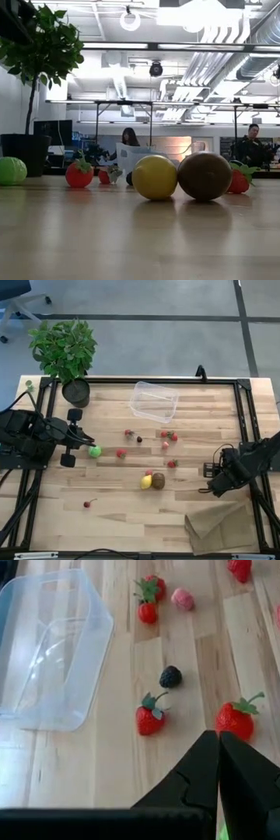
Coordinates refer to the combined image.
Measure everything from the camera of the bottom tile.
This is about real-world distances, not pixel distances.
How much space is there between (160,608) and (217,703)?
166 millimetres

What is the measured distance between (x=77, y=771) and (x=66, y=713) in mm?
79

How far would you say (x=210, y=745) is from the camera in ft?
0.292

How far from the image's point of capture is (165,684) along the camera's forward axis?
352 millimetres

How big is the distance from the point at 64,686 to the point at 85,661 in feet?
0.141

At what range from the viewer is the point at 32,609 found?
0.533 m

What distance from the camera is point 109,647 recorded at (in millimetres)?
428

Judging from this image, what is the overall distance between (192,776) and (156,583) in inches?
15.33

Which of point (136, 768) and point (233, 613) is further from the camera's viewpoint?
point (233, 613)

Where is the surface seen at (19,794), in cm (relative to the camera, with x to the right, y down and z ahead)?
(-13.6, 10.9, 39.2)

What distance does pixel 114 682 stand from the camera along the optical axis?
1.313ft

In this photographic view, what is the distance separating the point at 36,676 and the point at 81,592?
14.8 centimetres

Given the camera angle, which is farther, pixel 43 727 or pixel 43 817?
pixel 43 727

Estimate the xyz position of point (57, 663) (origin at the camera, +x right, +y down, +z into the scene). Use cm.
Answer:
(-11.1, -5.1, 45.7)

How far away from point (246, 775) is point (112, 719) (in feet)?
1.029

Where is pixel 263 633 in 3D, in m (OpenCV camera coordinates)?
(0.140, -0.076, 0.335)

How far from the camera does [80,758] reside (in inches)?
14.79

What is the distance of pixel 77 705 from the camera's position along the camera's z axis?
40.9cm

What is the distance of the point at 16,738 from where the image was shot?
431mm

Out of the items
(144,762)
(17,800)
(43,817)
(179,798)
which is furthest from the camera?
(17,800)

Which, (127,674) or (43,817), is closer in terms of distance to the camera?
(43,817)

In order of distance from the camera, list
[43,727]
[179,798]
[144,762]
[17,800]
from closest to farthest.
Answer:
[179,798] → [144,762] → [17,800] → [43,727]

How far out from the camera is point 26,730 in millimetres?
429
